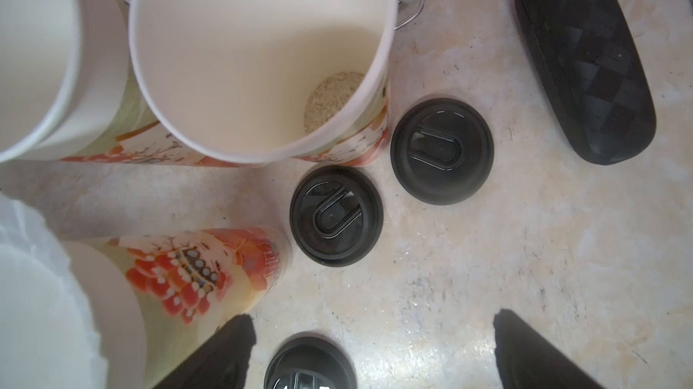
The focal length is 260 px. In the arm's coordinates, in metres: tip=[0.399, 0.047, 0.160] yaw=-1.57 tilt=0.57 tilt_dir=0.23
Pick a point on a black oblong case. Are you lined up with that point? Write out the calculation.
Black oblong case: at (568, 11)
Spot straight below the gripper: (394, 262)
Error right in the picture ~ 0.133 m
Error up in the picture ~ 0.185 m
Picture right, in the arm's axes = (cos(yaw), sin(yaw)) = (cos(-1.57), sin(-1.57)) = (0.001, -1.000)
Picture up, in the arm's axes = (-sin(yaw), cos(yaw)) = (1.000, 0.001)
Move = error right * picture right + error up * picture up = 0.133 * (0.001, -1.000) + 0.185 * (1.000, 0.001) = (0.185, -0.133) m
Target = tip + move = (0.399, 0.047) + (0.185, -0.133) = (0.584, -0.086) m
Length of the move = sqrt(0.185**2 + (-0.133)**2) = 0.228 m
Lined up (within 0.02 m)? 0.228 >= 0.02, so no
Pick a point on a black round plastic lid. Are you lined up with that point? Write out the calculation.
Black round plastic lid: at (443, 142)
Spot straight below the gripper: (394, 262)
Error right in the picture ~ 0.043 m
Error up in the picture ~ 0.100 m
Picture right, in the arm's axes = (cos(yaw), sin(yaw)) = (cos(-1.57), sin(-1.57)) = (0.001, -1.000)
Picture up, in the arm's axes = (-sin(yaw), cos(yaw)) = (1.000, 0.001)
Move = error right * picture right + error up * picture up = 0.043 * (0.001, -1.000) + 0.100 * (1.000, 0.001) = (0.100, -0.043) m
Target = tip + move = (0.399, 0.047) + (0.100, -0.043) = (0.499, 0.004) m
Length of the move = sqrt(0.100**2 + (-0.043)**2) = 0.109 m
Lined up (within 0.02 m)? 0.109 >= 0.02, so no
